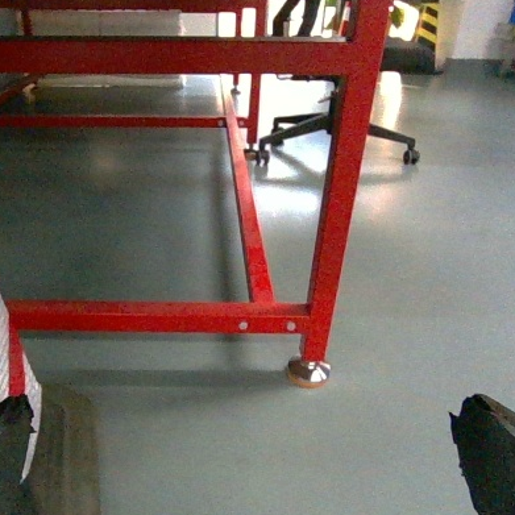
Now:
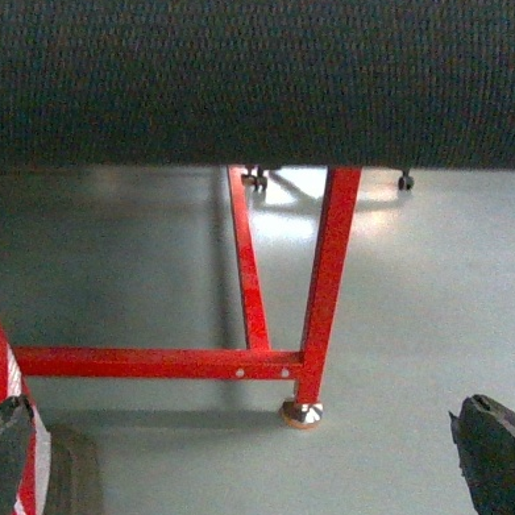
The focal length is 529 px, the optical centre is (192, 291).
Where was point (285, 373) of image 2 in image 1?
[291, 326]
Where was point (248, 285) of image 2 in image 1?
[251, 244]
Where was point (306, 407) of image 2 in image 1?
[312, 365]
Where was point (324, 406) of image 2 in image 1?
[331, 365]
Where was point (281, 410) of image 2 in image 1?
[286, 369]
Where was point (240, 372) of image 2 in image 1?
[243, 324]
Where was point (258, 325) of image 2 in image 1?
[262, 280]
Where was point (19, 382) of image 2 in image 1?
[6, 323]
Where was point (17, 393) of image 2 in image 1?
[4, 333]
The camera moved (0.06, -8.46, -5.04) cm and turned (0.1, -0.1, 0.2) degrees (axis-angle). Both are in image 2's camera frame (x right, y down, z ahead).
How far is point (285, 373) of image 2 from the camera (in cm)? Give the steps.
In image 1: (291, 326)
Lens distortion: small
Corrected for the turn = (291, 326) rotated by (-0.1, 0.1, -0.2) degrees = (292, 327)
Shift in y = 327 − 373 = -46 px
Pixels from centre = 327 − 291 = 36 px
Depth = (focal length × move down − pixels from centre × move ahead) ÷ shift = (529 × (-8.46) − 36 × (-5.04)) ÷ (-46) = (-4475.34 − (-181.44)) ÷ (-46) = -4293.9 ÷ (-46) = 93.3 cm
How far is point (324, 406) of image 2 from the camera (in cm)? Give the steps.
In image 1: (331, 365)
Lens distortion: small
Corrected for the turn = (331, 365) rotated by (-0.1, 0.1, -0.2) degrees = (332, 365)
Shift in y = 365 − 406 = -41 px
Pixels from centre = 365 − 291 = 74 px
Depth = (focal length × move down − pixels from centre × move ahead) ÷ shift = (529 × (-8.46) − 74 × (-5.04)) ÷ (-41) = (-4475.34 − (-372.96)) ÷ (-41) = -4102.38 ÷ (-41) = 100.1 cm
